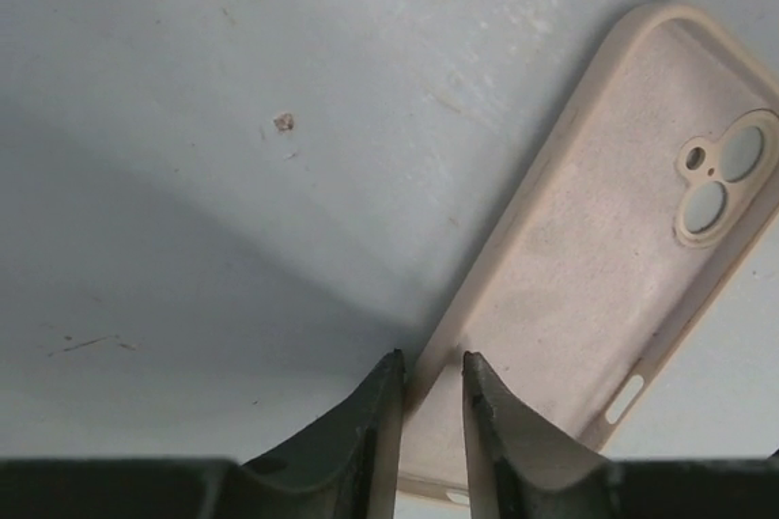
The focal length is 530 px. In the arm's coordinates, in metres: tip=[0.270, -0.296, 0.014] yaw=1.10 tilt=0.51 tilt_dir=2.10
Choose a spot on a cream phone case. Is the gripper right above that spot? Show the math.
Cream phone case: pixel (677, 146)
Where the gripper would land: (431, 366)
Offset right in the picture ≈ 0.072 m
Offset up in the picture ≈ 0.057 m
Picture right, in the arm's axes = (cos(yaw), sin(yaw)) = (cos(1.10), sin(1.10)) = (0.454, 0.891)
Picture up, in the arm's axes = (-sin(yaw), cos(yaw)) = (-0.891, 0.454)
Move = offset right * picture right + offset up * picture up = 0.072 * (0.454, 0.891) + 0.057 * (-0.891, 0.454) = (-0.018, 0.090) m
Goal = tip + move = (0.270, -0.296) + (-0.018, 0.090) = (0.252, -0.206) m
Distance to move = sqrt((-0.018)^2 + 0.090^2) = 0.092 m
Lined up (within 0.02 m)? 0.092 >= 0.02, so no
